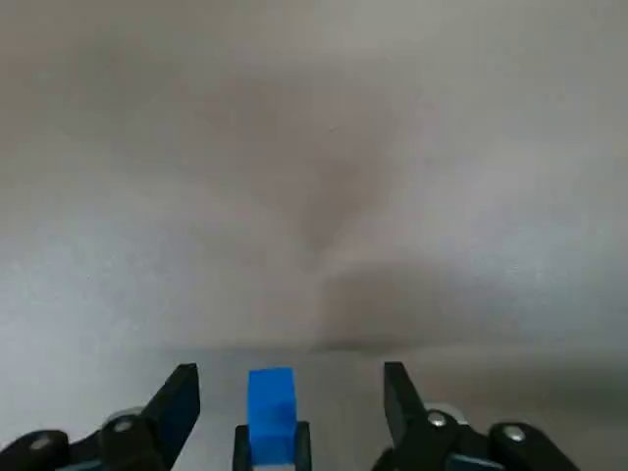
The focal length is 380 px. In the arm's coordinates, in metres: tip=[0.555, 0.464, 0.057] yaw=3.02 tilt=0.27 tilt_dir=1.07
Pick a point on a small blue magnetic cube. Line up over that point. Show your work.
Small blue magnetic cube: pixel (271, 407)
Spot straight below the gripper: (308, 306)
Offset right in the image ≈ -0.008 m
Offset up in the image ≈ -0.013 m
Image right, in the arm's axes = (cos(yaw), sin(yaw)) = (cos(3.02), sin(3.02)) = (-0.993, 0.121)
Image up, in the arm's axes = (-sin(yaw), cos(yaw)) = (-0.121, -0.993)
Move = offset right · image right + offset up · image up = -0.008 · (-0.993, 0.121) + (-0.013) · (-0.121, -0.993) = (0.010, 0.012) m
Goal = tip + move = (0.555, 0.464) + (0.010, 0.012) = (0.565, 0.476) m
Distance to move = √(0.010² + 0.012²) = 0.016 m
Lined up before moving (within 0.02 m)? 0.016 < 0.02, so yes
